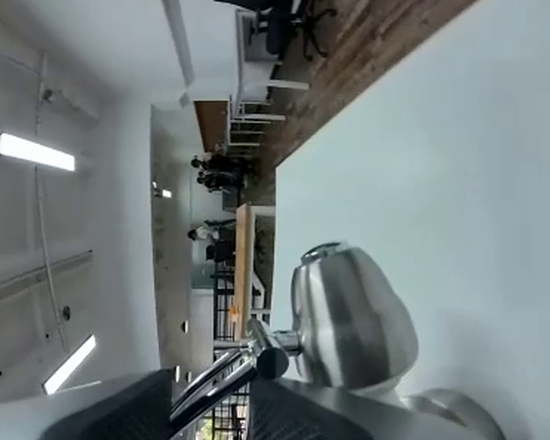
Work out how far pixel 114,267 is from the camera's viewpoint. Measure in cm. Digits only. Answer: 320.0
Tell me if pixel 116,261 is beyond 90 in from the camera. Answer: Yes
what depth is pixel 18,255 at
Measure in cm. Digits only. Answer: 149.1
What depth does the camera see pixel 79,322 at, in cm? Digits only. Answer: 257.1
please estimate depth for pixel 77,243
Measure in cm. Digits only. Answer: 272.6
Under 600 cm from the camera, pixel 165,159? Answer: Yes
